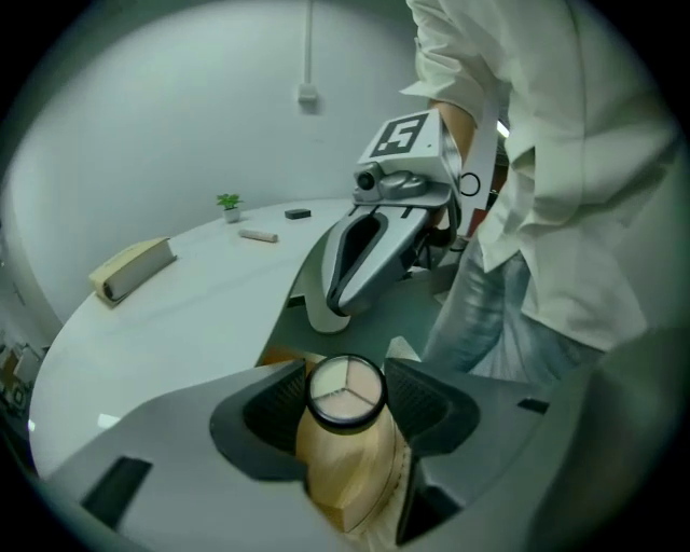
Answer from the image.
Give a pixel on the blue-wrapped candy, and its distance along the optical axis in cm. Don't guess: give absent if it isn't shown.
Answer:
absent
Report the depth value at the spot at pixel (295, 265). Reply in plain English.
Answer:
It's about 21.2 centimeters away.
I'm checking: the compact further than 3.5 centimeters from the camera? Don't guess: give absent if it isn't shown.
Answer:
yes
